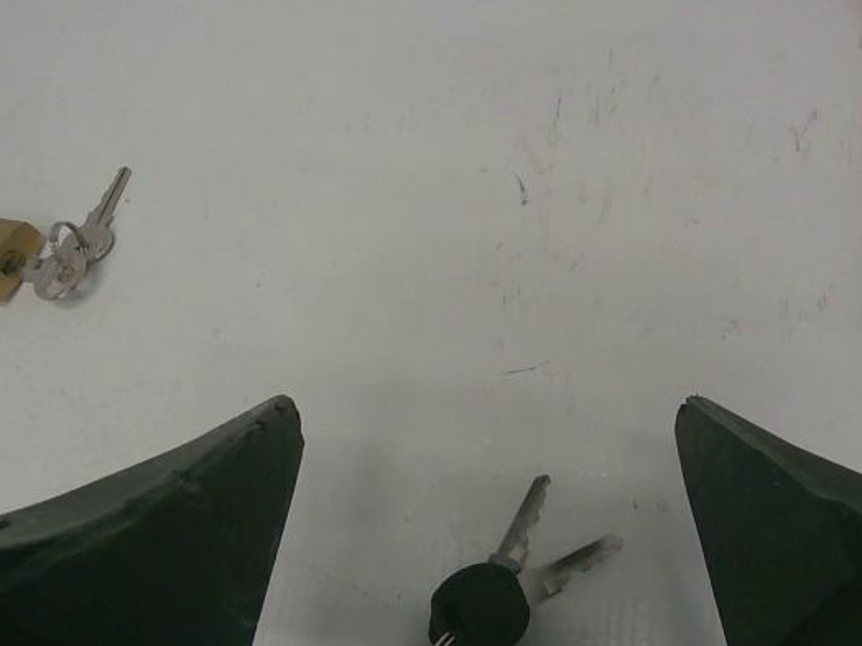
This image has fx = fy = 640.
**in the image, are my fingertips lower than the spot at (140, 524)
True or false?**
False.

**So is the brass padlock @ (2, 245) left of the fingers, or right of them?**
It's left for the brass padlock @ (2, 245).

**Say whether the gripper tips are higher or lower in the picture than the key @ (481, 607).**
In the picture, the gripper tips appear higher than the key @ (481, 607).

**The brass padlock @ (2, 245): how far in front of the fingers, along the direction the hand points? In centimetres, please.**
About 8.2cm.

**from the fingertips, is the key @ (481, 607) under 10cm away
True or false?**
True

